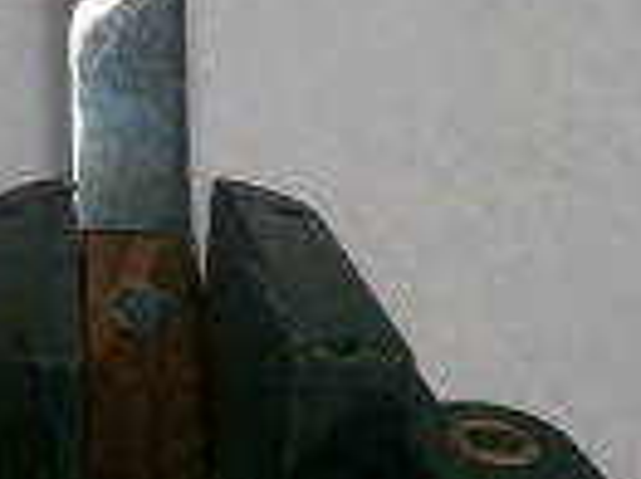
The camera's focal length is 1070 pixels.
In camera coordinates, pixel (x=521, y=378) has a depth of 124 mm.
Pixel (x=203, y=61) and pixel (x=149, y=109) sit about 24 mm from each other.
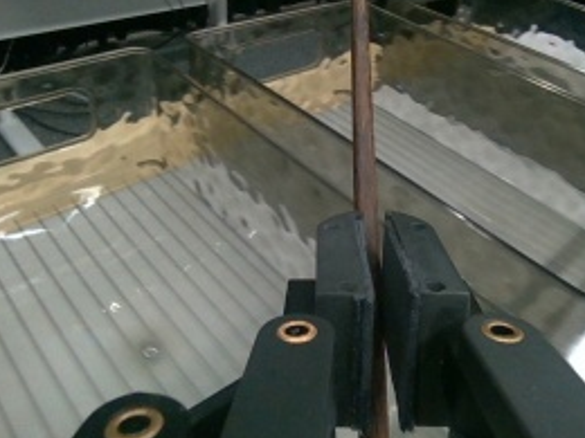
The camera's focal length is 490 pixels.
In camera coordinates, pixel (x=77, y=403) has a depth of 200 mm.
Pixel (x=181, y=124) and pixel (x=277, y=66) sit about 107 mm from each other.
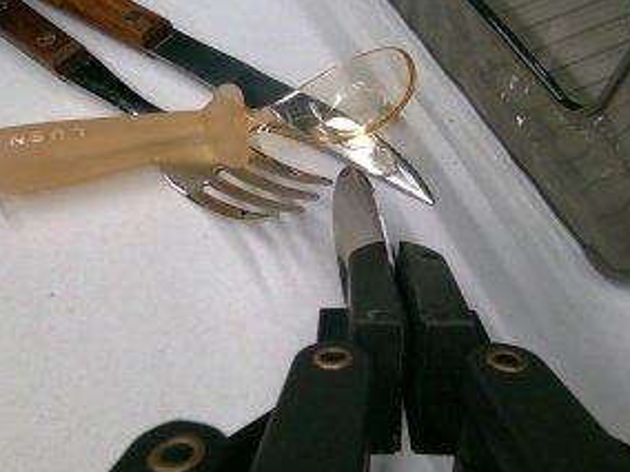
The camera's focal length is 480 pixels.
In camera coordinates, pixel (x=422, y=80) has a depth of 156 mm.
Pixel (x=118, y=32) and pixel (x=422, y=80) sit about 102 mm from each other.
